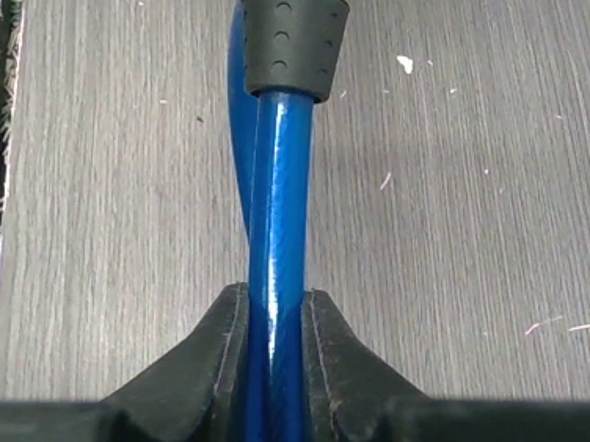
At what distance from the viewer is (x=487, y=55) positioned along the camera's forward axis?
12.65 inches

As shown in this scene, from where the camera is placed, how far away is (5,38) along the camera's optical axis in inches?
11.73

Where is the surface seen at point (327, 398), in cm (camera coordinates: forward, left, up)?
(8.3, -0.4, -2.4)

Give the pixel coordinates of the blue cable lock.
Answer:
[278,159]

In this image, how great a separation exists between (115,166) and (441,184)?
0.155 metres

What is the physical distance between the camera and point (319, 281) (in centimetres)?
28.0

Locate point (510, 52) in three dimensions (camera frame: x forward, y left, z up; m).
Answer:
(0.323, -0.112, 0.088)

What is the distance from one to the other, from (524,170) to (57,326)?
231mm

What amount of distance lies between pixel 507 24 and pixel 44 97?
239mm

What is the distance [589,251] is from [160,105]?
0.713 feet

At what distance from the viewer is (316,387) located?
89 millimetres

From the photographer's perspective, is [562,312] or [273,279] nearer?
[273,279]

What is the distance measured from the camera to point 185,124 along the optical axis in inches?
11.58

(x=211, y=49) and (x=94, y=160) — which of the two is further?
(x=211, y=49)

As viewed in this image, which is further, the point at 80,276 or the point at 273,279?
the point at 80,276

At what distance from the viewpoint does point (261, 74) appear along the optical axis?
0.435 ft

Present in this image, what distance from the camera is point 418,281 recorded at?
28.4cm

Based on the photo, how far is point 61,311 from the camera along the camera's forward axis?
0.265 m
